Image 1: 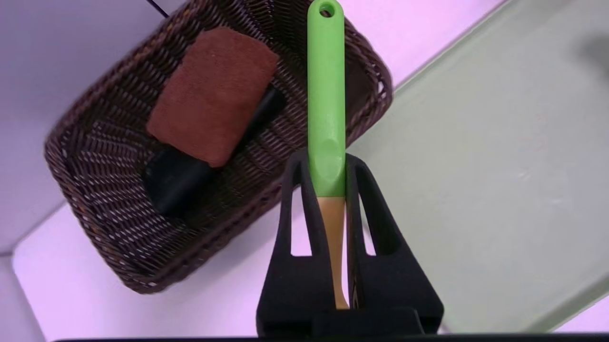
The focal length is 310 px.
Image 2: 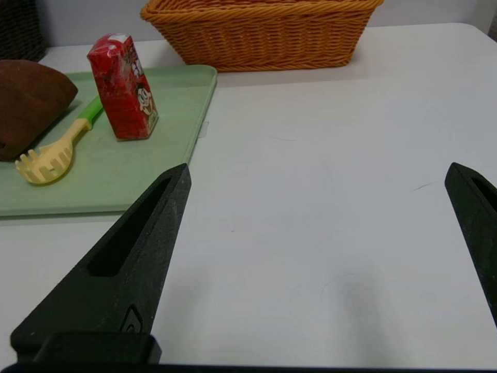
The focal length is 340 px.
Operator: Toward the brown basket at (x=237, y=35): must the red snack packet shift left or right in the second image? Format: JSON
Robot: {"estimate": "right"}
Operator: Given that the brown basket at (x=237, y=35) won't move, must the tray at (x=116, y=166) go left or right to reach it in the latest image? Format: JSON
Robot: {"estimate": "right"}
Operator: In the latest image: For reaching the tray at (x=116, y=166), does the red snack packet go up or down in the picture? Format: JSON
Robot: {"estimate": "down"}
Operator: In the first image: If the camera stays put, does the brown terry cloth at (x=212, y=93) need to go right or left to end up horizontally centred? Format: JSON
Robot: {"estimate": "right"}
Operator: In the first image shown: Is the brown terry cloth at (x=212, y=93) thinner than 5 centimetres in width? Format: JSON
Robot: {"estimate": false}
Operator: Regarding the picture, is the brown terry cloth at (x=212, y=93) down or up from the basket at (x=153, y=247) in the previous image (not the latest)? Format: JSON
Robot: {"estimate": "up"}
